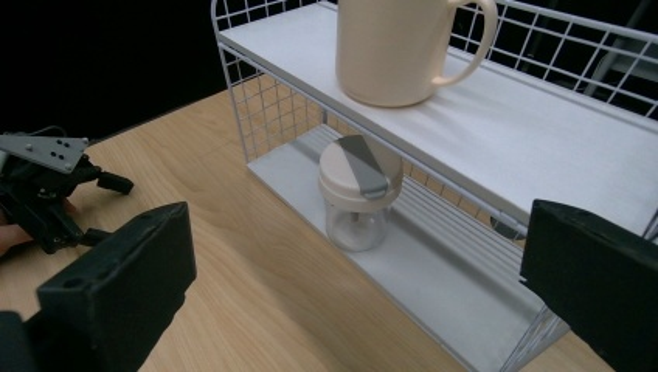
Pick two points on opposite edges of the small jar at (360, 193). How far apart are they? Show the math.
Real size ~ 7.2 cm
Opposite edges: (319, 190), (397, 196)
Apparent size = sqrt((397 - 319)**2 + (196 - 190)**2) = 78 px
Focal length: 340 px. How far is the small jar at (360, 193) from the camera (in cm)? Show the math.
Distance = focal length * real size / apparent size = 340 * 7.2 / 78 = 31.4 cm
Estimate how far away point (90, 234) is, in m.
0.381
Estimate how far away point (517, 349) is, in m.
0.278
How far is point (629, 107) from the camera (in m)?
1.767
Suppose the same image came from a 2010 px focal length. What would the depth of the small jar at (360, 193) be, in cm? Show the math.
Distance = focal length * real size / apparent size = 2010 * 7.2 / 78 = 185.5 cm
